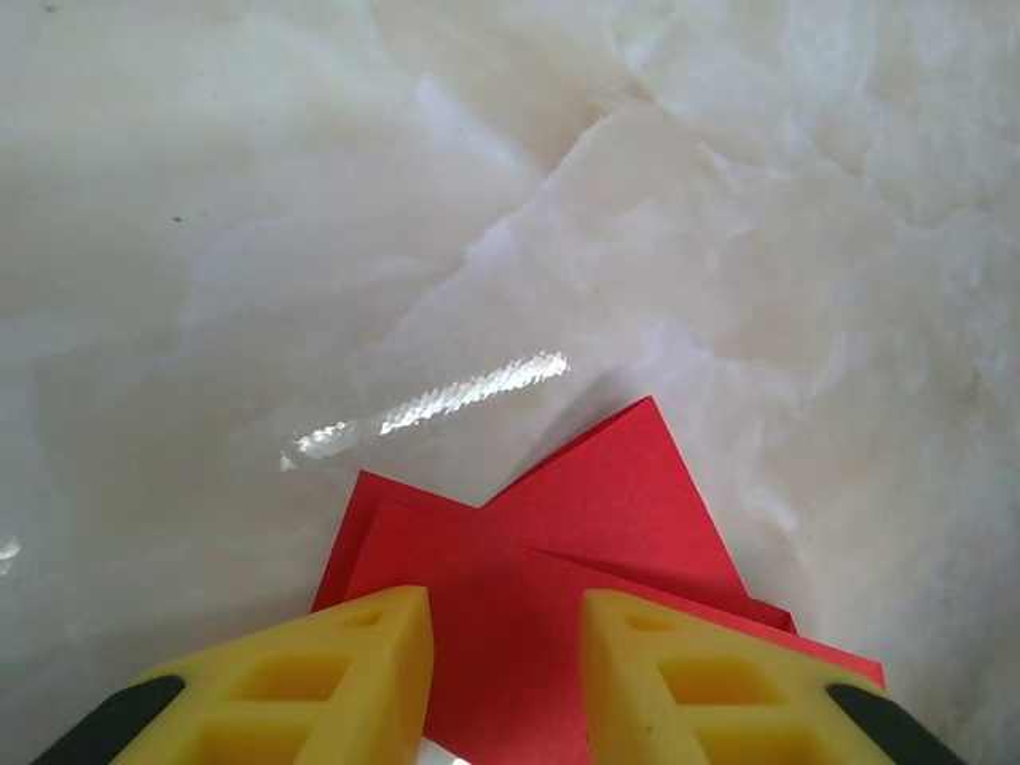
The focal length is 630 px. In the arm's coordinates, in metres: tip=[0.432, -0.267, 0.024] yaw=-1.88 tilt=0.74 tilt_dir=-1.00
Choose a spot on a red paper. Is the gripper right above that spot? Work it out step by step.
Red paper: at (507, 705)
Where the gripper would land: (496, 612)
Error right in the image: about 0.003 m
Error up in the image: about -0.015 m
Image right, in the arm's axes = (cos(yaw), sin(yaw)) = (cos(-1.88), sin(-1.88)) = (-0.304, -0.953)
Image up, in the arm's axes = (-sin(yaw), cos(yaw)) = (0.953, -0.304)
Move = error right * image right + error up * image up = 0.003 * (-0.304, -0.953) + (-0.015) * (0.953, -0.304) = (-0.015, 0.002) m
Goal = tip + move = (0.432, -0.267) + (-0.015, 0.002) = (0.417, -0.265) m
Length of the move = sqrt((-0.015)^2 + 0.002^2) = 0.015 m
Lined up (within 0.02 m)? 0.015 < 0.02, so yes
